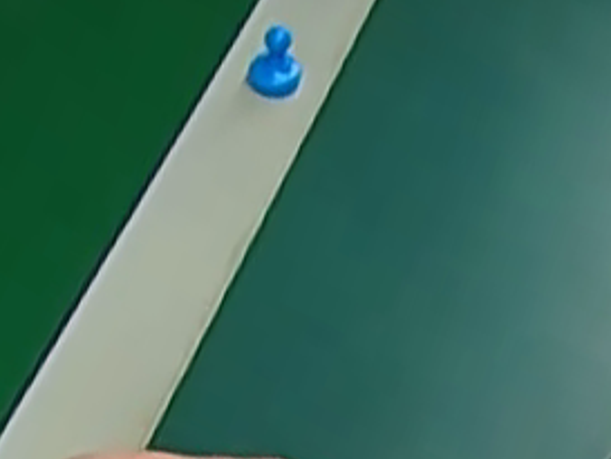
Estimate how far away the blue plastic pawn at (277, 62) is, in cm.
51.3
